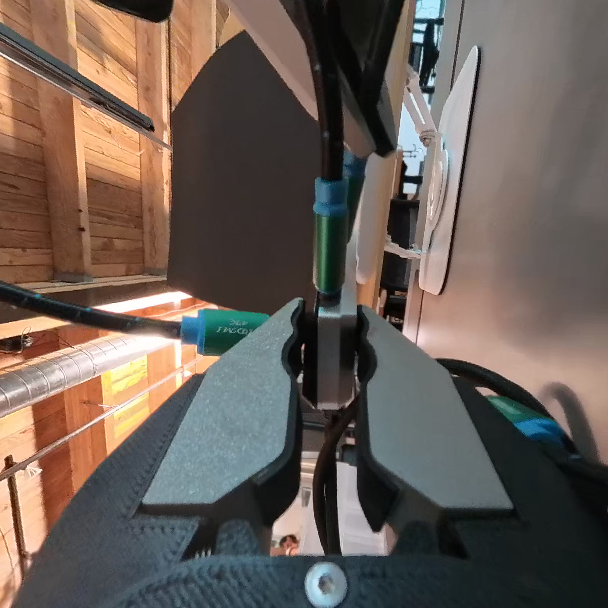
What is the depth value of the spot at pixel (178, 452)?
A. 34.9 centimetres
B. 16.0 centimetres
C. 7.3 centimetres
C.
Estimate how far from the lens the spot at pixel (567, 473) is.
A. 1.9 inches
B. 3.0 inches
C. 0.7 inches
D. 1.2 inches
B.
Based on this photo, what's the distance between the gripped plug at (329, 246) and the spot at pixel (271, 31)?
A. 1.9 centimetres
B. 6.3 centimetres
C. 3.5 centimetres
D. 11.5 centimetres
B.
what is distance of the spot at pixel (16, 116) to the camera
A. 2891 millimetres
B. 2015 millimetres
A.
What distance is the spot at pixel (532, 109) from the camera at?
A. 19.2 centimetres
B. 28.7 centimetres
A.
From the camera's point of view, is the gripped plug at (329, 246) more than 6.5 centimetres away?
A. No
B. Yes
B.
